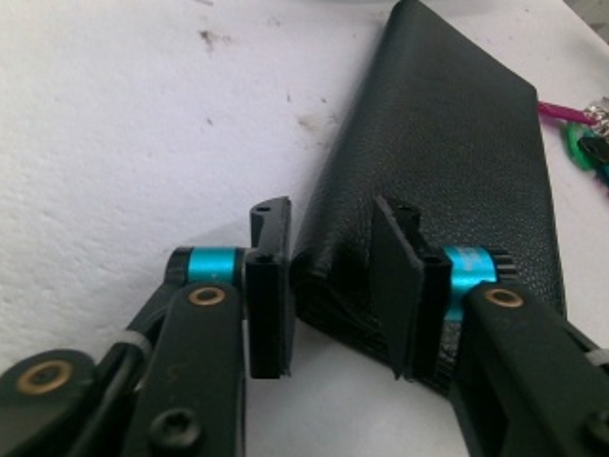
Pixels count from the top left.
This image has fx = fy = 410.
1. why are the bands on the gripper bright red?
they're not red, they're a shiny blue.
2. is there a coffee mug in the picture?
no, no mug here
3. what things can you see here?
a black wallet, gripper jaws, some colorful bits with a silver chain, and a white surface
4. Tell me how far into the scene the black wallet near (x=453, y=162) sits, measured from the camera.
Around 15.9 centimeters
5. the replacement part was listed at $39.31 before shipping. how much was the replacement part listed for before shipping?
it was listed at $39.31.
6. Tell me the depth offset from the spot at (x=162, y=44) to the spot at (x=564, y=130).
Around 12.6 centimeters
